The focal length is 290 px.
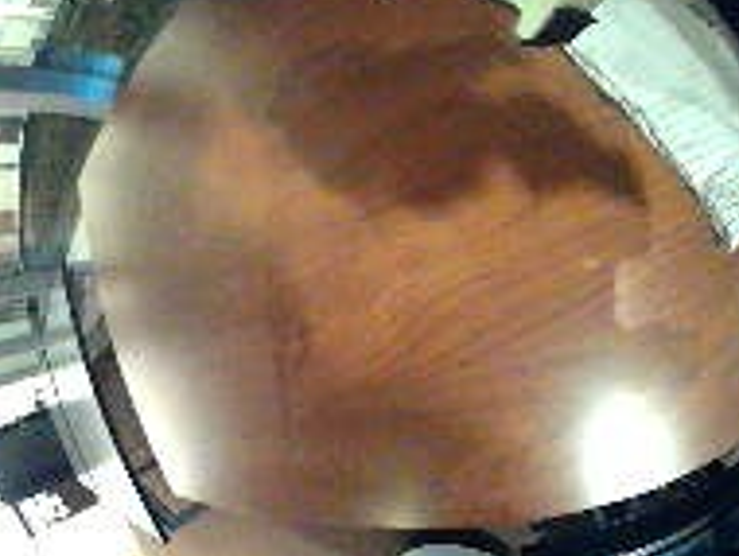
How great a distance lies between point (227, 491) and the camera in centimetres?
25.3

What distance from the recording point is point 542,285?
0.147 m

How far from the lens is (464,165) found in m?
0.159

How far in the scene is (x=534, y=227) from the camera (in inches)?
5.79

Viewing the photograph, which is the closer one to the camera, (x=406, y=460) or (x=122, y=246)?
(x=406, y=460)

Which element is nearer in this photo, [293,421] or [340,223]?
[340,223]

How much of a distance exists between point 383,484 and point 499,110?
252 mm

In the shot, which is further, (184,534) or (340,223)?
(184,534)

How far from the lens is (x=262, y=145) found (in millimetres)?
208

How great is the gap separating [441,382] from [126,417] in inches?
105.73

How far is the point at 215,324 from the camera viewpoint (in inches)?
9.36

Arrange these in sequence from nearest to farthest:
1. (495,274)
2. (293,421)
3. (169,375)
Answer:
(495,274) < (293,421) < (169,375)

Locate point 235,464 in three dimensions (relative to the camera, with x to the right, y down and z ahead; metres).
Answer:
(-0.137, 0.195, 0.242)

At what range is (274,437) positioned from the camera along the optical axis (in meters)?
0.219

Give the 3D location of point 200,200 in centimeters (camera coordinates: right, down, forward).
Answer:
(-15.0, -7.7, 23.8)

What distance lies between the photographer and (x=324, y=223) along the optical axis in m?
0.192

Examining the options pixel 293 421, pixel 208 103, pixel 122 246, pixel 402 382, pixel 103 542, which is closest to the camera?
pixel 402 382

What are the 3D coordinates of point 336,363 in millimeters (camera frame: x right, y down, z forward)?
(-22, 58, 193)

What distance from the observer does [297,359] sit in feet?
0.673

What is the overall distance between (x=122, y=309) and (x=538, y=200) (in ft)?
1.540

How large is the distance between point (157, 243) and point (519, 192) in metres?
0.329

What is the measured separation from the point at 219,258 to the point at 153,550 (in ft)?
16.964

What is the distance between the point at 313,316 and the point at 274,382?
2.77 inches
